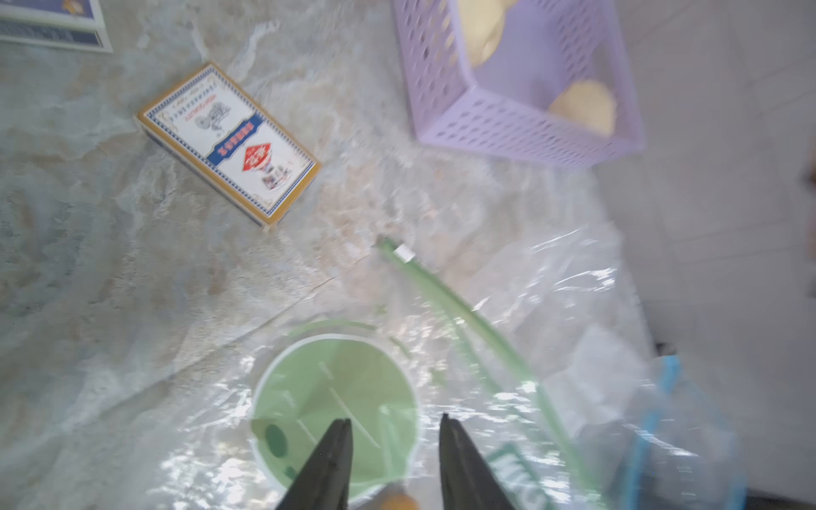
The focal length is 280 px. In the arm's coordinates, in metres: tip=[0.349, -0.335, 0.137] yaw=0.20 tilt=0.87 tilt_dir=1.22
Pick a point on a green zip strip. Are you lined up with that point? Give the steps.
Green zip strip: at (434, 289)
Spot straight below the gripper: (307, 384)
Offset right in the picture ≈ 0.110 m
Offset up in the picture ≈ 0.069 m
Picture right, in the arm's axes = (cos(yaw), sin(yaw)) = (cos(0.20), sin(0.20)) = (0.980, 0.199)
Picture up, in the arm's axes = (-sin(yaw), cos(yaw)) = (-0.199, 0.980)
Move = offset right * picture right + offset up * picture up = 0.110 * (0.980, 0.199) + 0.069 * (-0.199, 0.980) = (0.094, 0.090) m
Goal = tip + move = (0.349, -0.335) + (0.094, 0.090) = (0.443, -0.245) m
Distance to move = sqrt(0.094^2 + 0.090^2) = 0.130 m
Lined up (within 0.02 m)? 0.130 >= 0.02, so no
